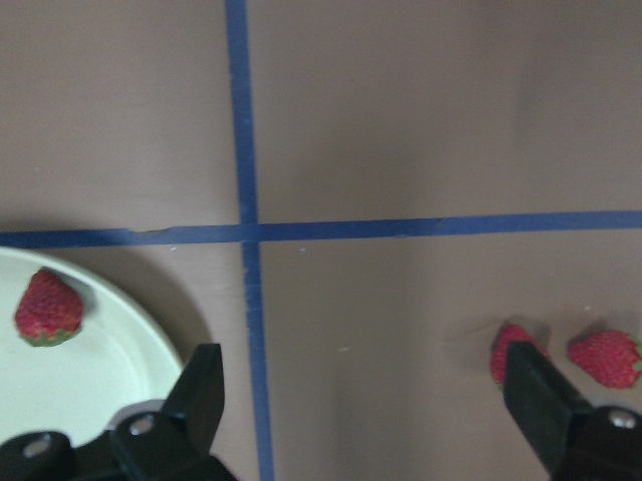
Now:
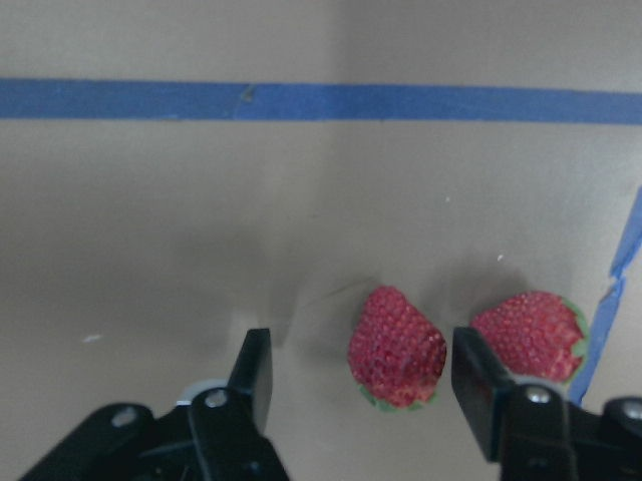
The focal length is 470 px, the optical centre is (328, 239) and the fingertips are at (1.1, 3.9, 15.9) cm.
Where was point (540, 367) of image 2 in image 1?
[612, 376]
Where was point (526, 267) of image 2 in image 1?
[605, 315]
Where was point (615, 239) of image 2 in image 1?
out of view
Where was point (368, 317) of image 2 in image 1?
[501, 343]
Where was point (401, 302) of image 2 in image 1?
[522, 334]
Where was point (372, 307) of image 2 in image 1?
[504, 337]
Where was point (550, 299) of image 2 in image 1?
[620, 335]
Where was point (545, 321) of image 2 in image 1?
[616, 348]
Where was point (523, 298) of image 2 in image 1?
[602, 334]
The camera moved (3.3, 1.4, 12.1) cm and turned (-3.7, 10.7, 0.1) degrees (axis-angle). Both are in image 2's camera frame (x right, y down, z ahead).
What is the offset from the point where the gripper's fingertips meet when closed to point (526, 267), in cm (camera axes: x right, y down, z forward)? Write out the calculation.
Same point in image 1: (605, 315)
Lens distortion: small
Corrected for the turn = (605, 315) rotated by (3.7, -10.7, -0.1) degrees = (496, 279)
Shift in x = 496 - 526 = -30 px
Pixels from centre = 496 - 328 = 168 px
Depth = (focal length · move right - pixels from centre · move ahead) / shift = (470 · 3.3 - 168 · 12.1) / (-30) = (1551 - 2032.8) / (-30) = -481.8 / (-30) = 16.1 cm
Right of the camera = (x - centre x) · depth / focal length = (526 - 328) · 16.1 / 470 = 6.8 cm
Down from the camera = (y - centre y) · depth / focal length = (267 - 239) · 16.1 / 470 = 1.0 cm
Offset = (right, down, depth) - fingertips = (6.8, 1.0, 16.1) - (1.1, 3.9, 15.9) = (5.7, -2.9, 0.2) cm
Between the fingers? no
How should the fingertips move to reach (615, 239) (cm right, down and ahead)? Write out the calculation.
Same point in image 1: out of view, so can't triangulate
Depth ≈ 17.1 cm
Right of the camera = (x - centre x) · depth / focal length = (615 - 328) · 17.1 / 470 = 10.4 cm
Down from the camera = (y - centre y) · depth / focal length = (239 - 239) · 17.1 / 470 = 0.0 cm
Offset = (right, down, depth) - fingertips = (10.4, 0.0, 17.1) - (1.1, 3.9, 15.9) = (9.3, -3.9, 1.2) cm
Between the fingers? no
